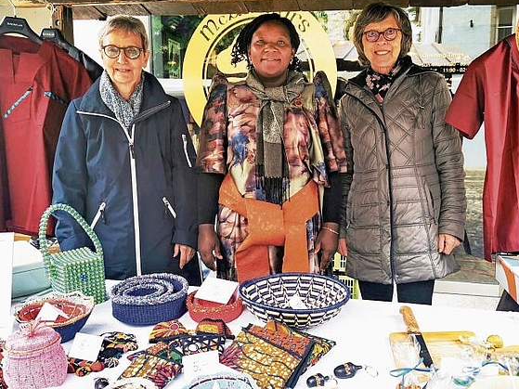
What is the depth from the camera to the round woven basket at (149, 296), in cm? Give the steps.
Edges: (111, 304), (187, 294)
Real size across the view ≈ 22.6 cm
Size in pixels = sqrt((187 - 111)^2 + (304 - 294)^2) = 77 px
Focal length ≈ 490 px
Depth = focal length * real size / size in pixels = 490 * 22.6 / 77 = 143.8 cm
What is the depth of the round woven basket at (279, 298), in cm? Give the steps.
Edges: (240, 296), (350, 296)
Real size across the view ≈ 33.0 cm
Size in pixels = 350 - 240 = 110 px
Depth = focal length * real size / size in pixels = 490 * 33.0 / 110 = 147.0 cm
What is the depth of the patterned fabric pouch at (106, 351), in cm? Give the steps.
Edges: (68, 363), (137, 342)
Real size across the view ≈ 18.3 cm
Size in pixels = sqrt((137 - 68)^2 + (363 - 342)^2) = 72 px
Depth = focal length * real size / size in pixels = 490 * 18.3 / 72 = 124.5 cm
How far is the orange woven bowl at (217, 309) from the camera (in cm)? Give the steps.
Edges: (186, 306), (243, 306)
Real size across the view ≈ 16.7 cm
Size in pixels = 243 - 186 = 57 px
Depth = focal length * real size / size in pixels = 490 * 16.7 / 57 = 143.6 cm
